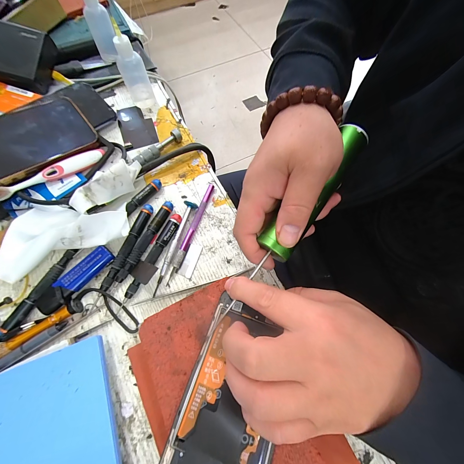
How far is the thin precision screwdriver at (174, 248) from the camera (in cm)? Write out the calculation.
Edge pixels: (188, 201), (154, 296)
Actual size across the view ≈ 11.6 cm
Size in pixels = √((188 - 154)² + (296 - 201)²) = 101 px
Focal length ≈ 220 px
Distance from the camera = focal length · actual size / size in pixels = 220 · 11.6 / 101 = 25.3 cm
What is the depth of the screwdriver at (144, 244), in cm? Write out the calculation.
Edge pixels: (170, 202), (117, 282)
Actual size across the view ≈ 11.1 cm
Size in pixels = √((170 - 117)² + (282 - 202)²) = 96 px
Distance from the camera = focal length · actual size / size in pixels = 220 · 11.1 / 96 = 25.4 cm
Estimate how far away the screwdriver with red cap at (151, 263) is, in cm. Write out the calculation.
Edge pixels: (179, 215), (122, 301)
Actual size across the view ≈ 11.6 cm
Size in pixels = √((179 - 122)² + (301 - 215)²) = 103 px
Distance from the camera = focal length · actual size / size in pixels = 220 · 11.6 / 103 = 24.8 cm
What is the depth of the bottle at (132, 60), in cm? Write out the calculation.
Edge pixels: (111, 18), (150, 108)
Actual size across the view ≈ 13.8 cm
Size in pixels = √((150 - 111)² + (108 - 18)²) = 98 px
Distance from the camera = focal length · actual size / size in pixels = 220 · 13.8 / 98 = 31.0 cm
